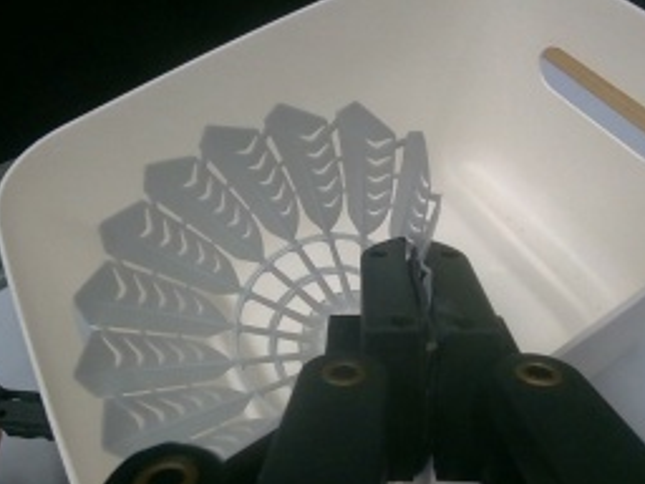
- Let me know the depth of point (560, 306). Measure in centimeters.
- Estimated at 30.2 centimeters.
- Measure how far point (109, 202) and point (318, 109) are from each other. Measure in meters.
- Roughly 0.115 meters.
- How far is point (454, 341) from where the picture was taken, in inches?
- 3.0 inches.
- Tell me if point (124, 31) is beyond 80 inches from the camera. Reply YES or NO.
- NO.
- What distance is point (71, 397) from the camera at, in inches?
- The depth is 6.8 inches.
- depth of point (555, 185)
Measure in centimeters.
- Point (555, 185) sits about 30.6 centimeters away.
